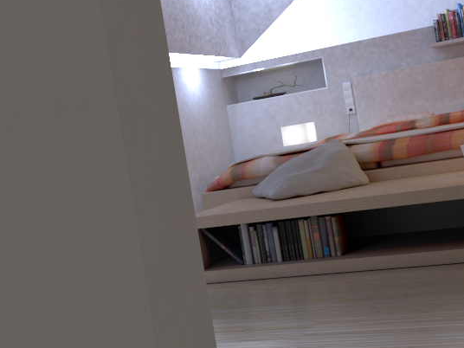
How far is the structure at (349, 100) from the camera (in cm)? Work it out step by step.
Opposite edges: (346, 81), (351, 114)
Real size ~ 29.6 cm
Size in pixels = sqrt((351 - 346)**2 + (114 - 81)**2) = 33 px
Focal length ~ 770 px
Distance = focal length * real size / size in pixels = 770 * 29.6 / 33 = 690.7 cm
